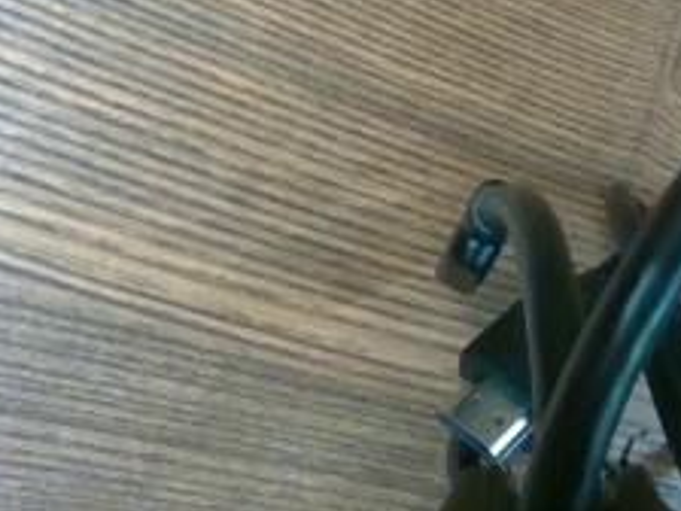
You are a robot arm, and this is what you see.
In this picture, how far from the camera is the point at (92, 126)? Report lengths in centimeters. Around 18.4 cm
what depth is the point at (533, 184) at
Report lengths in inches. Around 7.9 in
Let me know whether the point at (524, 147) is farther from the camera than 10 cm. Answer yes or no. Yes
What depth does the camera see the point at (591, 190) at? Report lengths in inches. Around 8.1 in
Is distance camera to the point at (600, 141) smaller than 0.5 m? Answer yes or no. Yes
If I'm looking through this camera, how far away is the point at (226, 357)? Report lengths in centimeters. Around 19.0 cm
